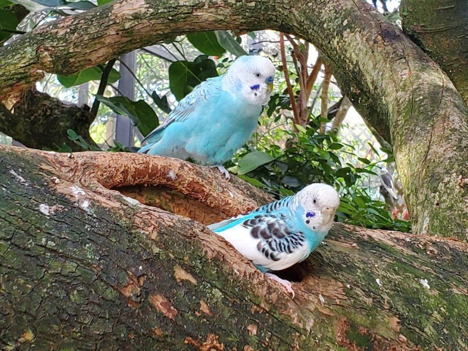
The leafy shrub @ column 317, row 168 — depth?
I'd estimate 111.5cm.
